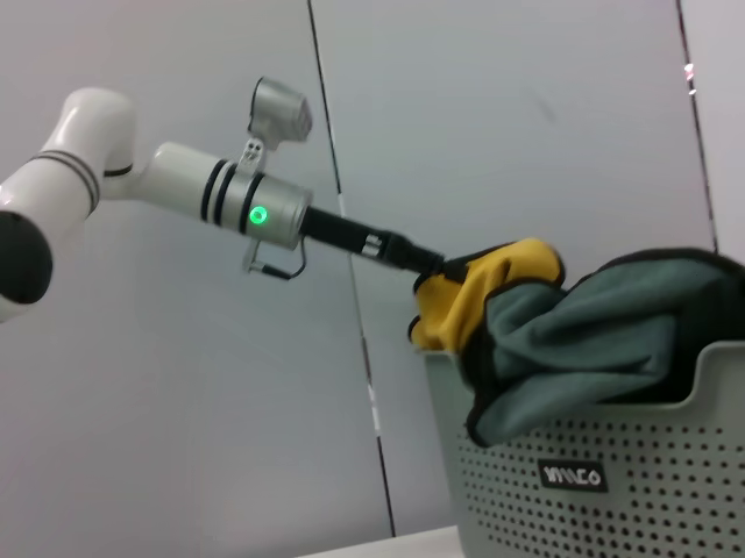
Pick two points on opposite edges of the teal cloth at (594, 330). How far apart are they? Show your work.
Actual size ≈ 17.7 cm
Opposite edges: (468, 378), (701, 291)
Size in pixels = √((701 - 468)² + (378 - 291)²) = 249 px
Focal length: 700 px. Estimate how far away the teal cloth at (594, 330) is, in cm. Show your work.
Depth = focal length · actual size / size in pixels = 700 · 17.7 / 249 = 49.8 cm
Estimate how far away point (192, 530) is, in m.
0.740
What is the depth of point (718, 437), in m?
0.418
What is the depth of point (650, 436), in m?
0.447
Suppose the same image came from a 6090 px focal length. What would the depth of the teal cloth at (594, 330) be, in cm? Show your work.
Depth = focal length · actual size / size in pixels = 6090 · 17.7 / 249 = 432.9 cm
